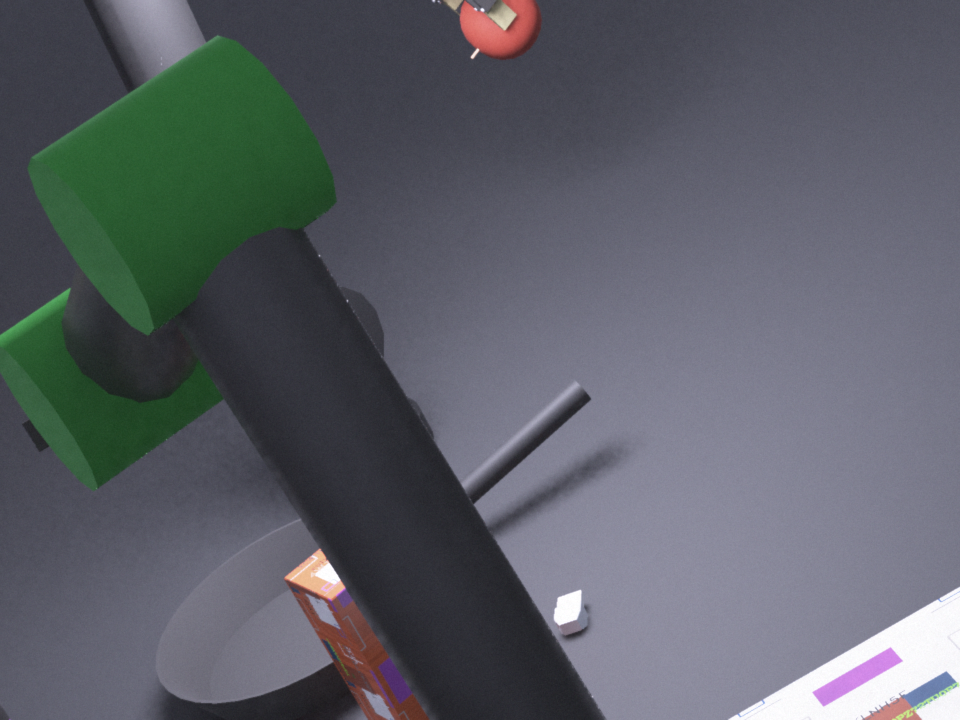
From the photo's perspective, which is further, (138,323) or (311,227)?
(311,227)

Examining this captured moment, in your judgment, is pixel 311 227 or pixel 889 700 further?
pixel 311 227

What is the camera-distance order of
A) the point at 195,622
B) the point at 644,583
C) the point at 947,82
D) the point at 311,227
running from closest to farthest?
the point at 644,583
the point at 195,622
the point at 947,82
the point at 311,227

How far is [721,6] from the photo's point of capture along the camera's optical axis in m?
2.784

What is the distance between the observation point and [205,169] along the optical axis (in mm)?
1147

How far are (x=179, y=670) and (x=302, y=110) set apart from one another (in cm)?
119.4

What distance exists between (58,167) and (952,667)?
0.768 m

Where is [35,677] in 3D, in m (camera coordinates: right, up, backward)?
(-0.381, -0.272, -2.197)

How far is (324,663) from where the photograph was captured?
199.9 cm

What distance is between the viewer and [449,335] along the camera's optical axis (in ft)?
7.871

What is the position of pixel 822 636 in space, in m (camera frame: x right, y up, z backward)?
(0.234, -0.189, -1.750)

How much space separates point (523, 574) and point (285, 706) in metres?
0.210

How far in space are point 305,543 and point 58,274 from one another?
97.4cm

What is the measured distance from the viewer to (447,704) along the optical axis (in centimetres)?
124.2

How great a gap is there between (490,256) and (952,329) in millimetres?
618

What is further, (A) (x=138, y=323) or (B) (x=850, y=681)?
(B) (x=850, y=681)

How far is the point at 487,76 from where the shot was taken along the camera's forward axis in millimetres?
2919

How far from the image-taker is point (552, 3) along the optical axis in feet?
9.925

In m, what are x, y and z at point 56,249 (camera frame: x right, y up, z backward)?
(-0.507, 0.132, -3.071)

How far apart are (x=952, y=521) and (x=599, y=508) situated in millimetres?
326

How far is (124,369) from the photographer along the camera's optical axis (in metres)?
1.299

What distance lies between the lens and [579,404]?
2.045m

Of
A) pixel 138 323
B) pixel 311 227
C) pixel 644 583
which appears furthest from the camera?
pixel 311 227
